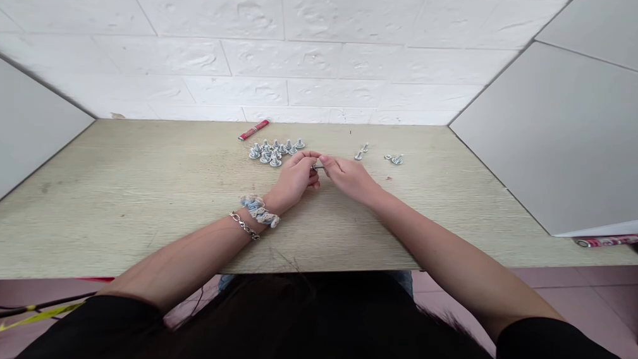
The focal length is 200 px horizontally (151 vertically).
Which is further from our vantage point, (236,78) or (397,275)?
(397,275)

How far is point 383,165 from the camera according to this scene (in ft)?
1.352

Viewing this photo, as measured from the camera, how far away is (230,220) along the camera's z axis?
0.820ft

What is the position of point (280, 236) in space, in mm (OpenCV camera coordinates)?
(-56, 107, 295)

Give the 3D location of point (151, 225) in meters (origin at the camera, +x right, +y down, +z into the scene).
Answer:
(-0.250, 0.090, 0.294)

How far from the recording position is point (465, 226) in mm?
333

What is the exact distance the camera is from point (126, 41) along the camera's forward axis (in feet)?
0.958

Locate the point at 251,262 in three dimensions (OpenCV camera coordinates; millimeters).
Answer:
(-89, 141, 267)

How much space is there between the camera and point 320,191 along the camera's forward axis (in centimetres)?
35.8

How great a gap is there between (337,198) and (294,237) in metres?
0.106

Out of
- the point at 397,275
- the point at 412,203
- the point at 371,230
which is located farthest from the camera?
the point at 397,275

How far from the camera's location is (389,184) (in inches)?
14.90

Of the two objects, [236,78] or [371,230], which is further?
[236,78]

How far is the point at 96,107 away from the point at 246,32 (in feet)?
1.404

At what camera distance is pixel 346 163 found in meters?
0.297

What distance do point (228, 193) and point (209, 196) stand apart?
31mm

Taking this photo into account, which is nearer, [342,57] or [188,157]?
[342,57]

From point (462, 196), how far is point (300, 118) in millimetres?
392

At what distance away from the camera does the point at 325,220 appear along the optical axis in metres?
0.317

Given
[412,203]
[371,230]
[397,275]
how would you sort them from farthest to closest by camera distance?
[397,275] → [412,203] → [371,230]

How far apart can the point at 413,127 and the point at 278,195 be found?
1.439 feet

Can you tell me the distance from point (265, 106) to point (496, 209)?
51.7cm

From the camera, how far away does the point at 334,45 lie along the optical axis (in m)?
0.316
